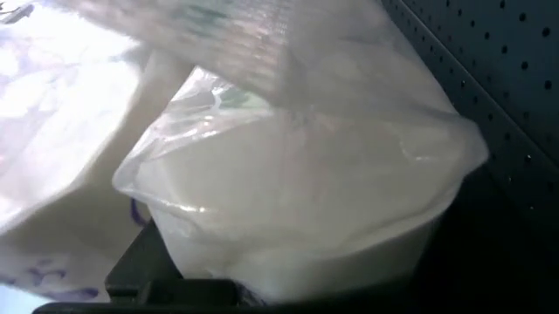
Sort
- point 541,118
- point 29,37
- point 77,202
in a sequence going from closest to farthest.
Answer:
point 77,202 < point 29,37 < point 541,118

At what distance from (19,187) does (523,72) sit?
29.7 centimetres

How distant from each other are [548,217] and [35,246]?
0.918ft

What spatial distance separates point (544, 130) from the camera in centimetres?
19.6

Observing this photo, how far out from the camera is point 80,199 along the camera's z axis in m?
0.086

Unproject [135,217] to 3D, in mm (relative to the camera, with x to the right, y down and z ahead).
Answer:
(-50, 22, 102)

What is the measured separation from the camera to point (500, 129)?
0.224m

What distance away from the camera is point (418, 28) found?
0.334 m

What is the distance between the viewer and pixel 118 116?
101 millimetres

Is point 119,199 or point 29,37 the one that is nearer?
point 119,199

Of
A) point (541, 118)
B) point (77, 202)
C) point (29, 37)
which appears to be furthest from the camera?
point (541, 118)

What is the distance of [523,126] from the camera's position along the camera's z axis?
0.210 metres

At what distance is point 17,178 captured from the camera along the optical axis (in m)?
0.085

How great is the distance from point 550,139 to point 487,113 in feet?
0.169

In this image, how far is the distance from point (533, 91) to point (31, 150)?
28.9cm

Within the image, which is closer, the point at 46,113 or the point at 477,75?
the point at 46,113

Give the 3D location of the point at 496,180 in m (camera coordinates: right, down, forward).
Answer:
(0.178, 0.020, 0.230)

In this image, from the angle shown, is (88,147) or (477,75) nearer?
(88,147)

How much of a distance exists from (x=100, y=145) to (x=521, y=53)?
281 millimetres

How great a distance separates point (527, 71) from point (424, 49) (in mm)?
128

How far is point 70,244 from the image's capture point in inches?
3.56

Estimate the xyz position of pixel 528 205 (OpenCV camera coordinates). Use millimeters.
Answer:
(184, 36, 207)

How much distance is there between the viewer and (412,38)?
34.4 cm
